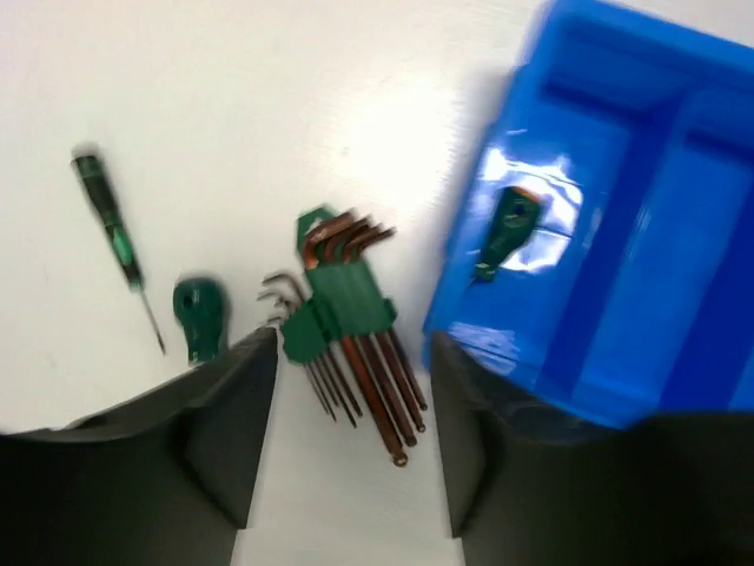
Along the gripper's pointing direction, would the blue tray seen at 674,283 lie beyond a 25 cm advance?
no
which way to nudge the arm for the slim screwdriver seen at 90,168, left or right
left
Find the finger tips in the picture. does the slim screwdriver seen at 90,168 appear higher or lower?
higher
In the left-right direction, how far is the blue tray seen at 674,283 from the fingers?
right 20.6 cm
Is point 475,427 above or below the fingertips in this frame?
below
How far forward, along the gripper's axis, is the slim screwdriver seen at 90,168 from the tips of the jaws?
roughly 17.8 cm
